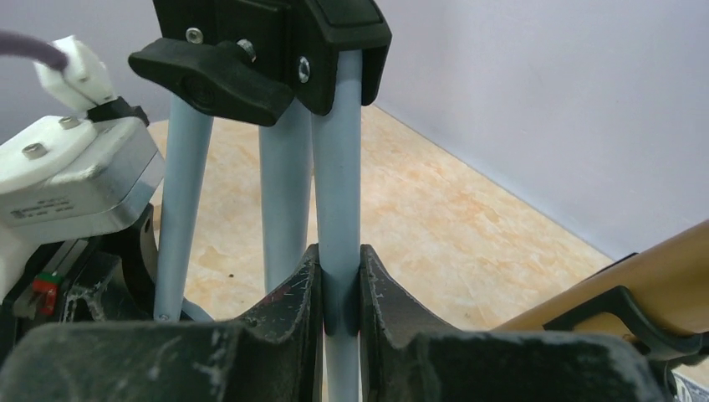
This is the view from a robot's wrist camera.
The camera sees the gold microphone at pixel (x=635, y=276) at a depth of 14.4 cm.
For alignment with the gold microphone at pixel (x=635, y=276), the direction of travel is right.
